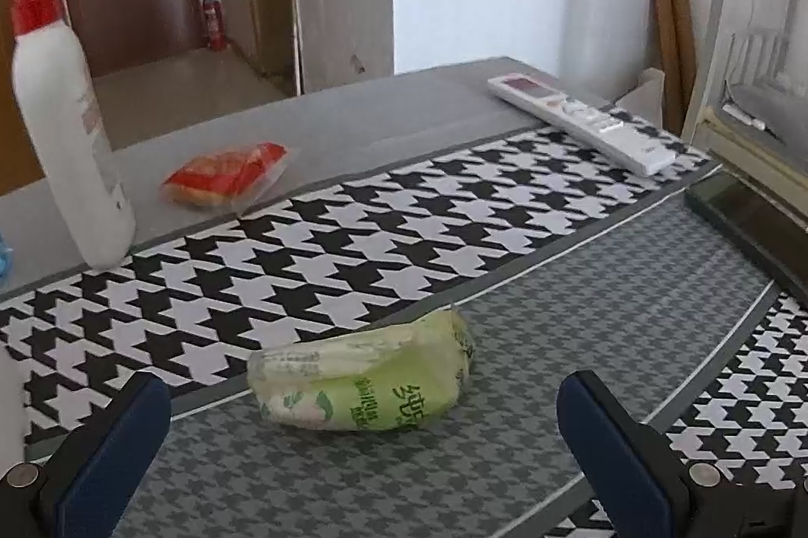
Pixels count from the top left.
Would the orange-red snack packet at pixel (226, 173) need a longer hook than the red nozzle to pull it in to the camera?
yes
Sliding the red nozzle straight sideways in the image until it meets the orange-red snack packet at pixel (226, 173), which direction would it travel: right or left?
right
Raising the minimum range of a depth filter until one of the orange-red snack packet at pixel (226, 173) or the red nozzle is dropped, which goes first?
the red nozzle
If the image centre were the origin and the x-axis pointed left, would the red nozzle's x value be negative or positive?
positive
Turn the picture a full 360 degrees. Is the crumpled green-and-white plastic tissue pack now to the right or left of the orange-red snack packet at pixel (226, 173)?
right
